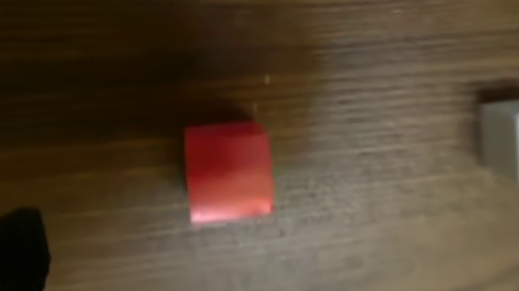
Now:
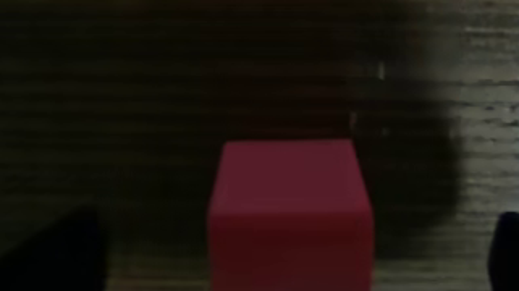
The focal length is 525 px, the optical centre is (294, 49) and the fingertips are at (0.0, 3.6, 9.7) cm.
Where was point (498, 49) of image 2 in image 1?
[328, 62]
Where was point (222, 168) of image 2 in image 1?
[188, 131]
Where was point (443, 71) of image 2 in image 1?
[301, 76]
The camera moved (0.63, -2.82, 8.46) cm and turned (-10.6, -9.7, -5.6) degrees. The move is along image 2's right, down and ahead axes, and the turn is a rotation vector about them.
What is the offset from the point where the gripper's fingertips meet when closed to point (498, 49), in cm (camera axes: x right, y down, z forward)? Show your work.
In image 1: (328, 62)
Lens distortion: small
Without the rotation = (328, 62) rotated by (10.6, 9.7, 5.6) degrees = (424, -29)
Parallax in y = -29 - 49 = -78 px
Pixels from centre = -29 - 49 = -78 px
Depth = (focal length * move down - pixels from centre * move ahead) / parallax = (525 * (-2.82) - (-78) * 8.46) / (-78) = (-1480.5 - (-659.88)) / (-78) = -820.62 / (-78) = 10.5 cm
Right of the camera = (x - centre x) * depth / focal length = (498 - 294) * 10.5 / 525 = 4.1 cm
Down from the camera = (y - centre y) * depth / focal length = (49 - 49) * 10.5 / 525 = 0.0 cm
Offset = (right, down, depth) - fingertips = (4.1, 0.0, 10.5) - (0.0, 3.6, 9.7) = (4.1, -3.6, 0.8) cm
Would the fingertips close on that exact spot? no
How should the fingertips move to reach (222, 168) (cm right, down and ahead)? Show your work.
In image 1: (188, 131)
Lens distortion: small
Without the rotation = (188, 131) rotated by (10.6, 9.7, 5.6) degrees = (276, 26)
Parallax in y = 26 - 168 = -142 px
Pixels from centre = 26 - 49 = -23 px
Depth = (focal length * move down - pixels from centre * move ahead) / parallax = (525 * (-2.82) - (-23) * 8.46) / (-142) = (-1480.5 - (-194.58)) / (-142) = -1285.92 / (-142) = 9.1 cm
Right of the camera = (x - centre x) * depth / focal length = (222 - 294) * 9.1 / 525 = -1.2 cm
Down from the camera = (y - centre y) * depth / focal length = (168 - 49) * 9.1 / 525 = 2.1 cm
Offset = (right, down, depth) - fingertips = (-1.2, 2.1, 9.1) - (0.0, 3.6, 9.7) = (-1.2, -1.5, -0.6) cm
Would the fingertips close on that exact spot? maybe
